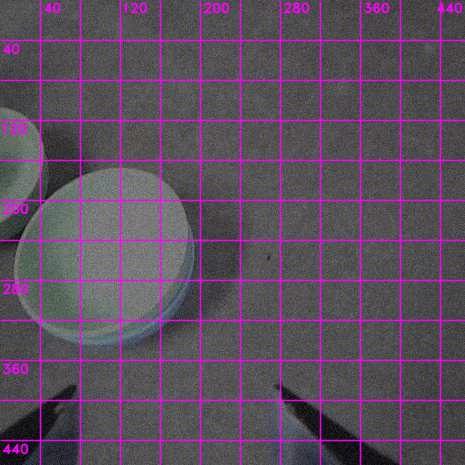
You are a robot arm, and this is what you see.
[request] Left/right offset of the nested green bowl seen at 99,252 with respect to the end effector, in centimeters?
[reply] left 6.2 cm
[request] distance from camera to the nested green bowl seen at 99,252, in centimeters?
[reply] 45.3 cm
